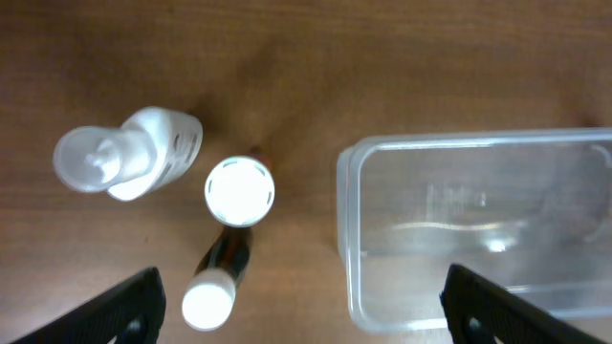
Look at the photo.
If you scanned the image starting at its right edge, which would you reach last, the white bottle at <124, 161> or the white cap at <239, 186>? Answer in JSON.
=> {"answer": "the white bottle"}
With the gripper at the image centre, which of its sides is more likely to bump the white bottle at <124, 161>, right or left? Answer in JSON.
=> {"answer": "left"}
